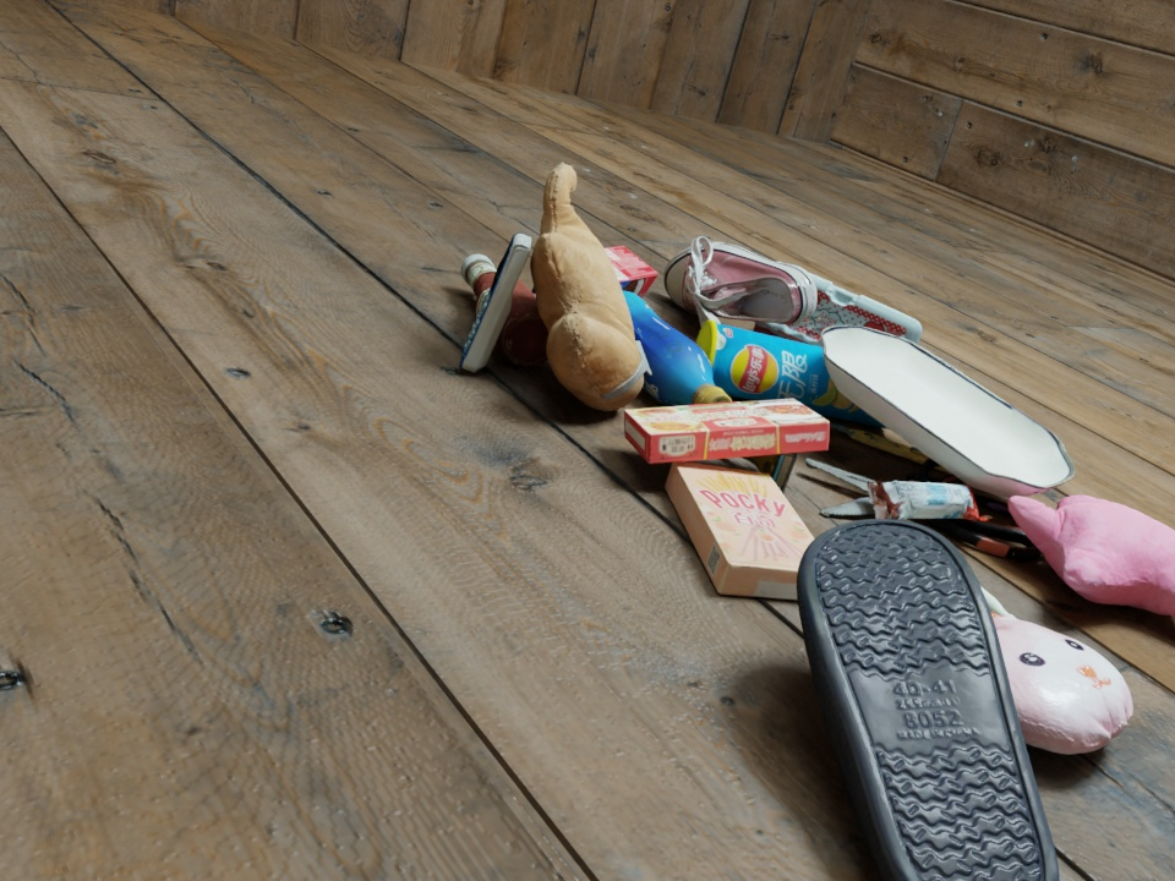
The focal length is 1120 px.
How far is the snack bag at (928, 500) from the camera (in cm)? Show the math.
Edges: (871, 499), (976, 503)
Physical size across the view ≈ 8.8 cm
Size in the image = √((976 - 871)² + (503 - 499)²) = 105 px
Distance from the camera = focal length × physical size / size in the image = 1120 × 8.8 / 105 = 93.9 cm
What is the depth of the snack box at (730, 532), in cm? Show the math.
Edges: (715, 465), (782, 600)
Physical size across the view ≈ 11.1 cm
Size in the image = √((782 - 715)² + (600 - 465)²) = 151 px
Distance from the camera = focal length × physical size / size in the image = 1120 × 11.1 / 151 = 82.3 cm
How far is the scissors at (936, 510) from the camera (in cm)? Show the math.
Edges: (824, 508), (1039, 559)
Physical size across the view ≈ 19.2 cm
Size in the image = √((1039 - 824)² + (559 - 508)²) = 221 px
Distance from the camera = focal length × physical size / size in the image = 1120 × 19.2 / 221 = 97.3 cm
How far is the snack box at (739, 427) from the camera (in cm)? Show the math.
Edges: (625, 436), (829, 424)
Physical size across the view ≈ 16.5 cm
Size in the image = √((829 - 625)² + (436 - 424)²) = 204 px
Distance from the camera = focal length × physical size / size in the image = 1120 × 16.5 / 204 = 90.6 cm
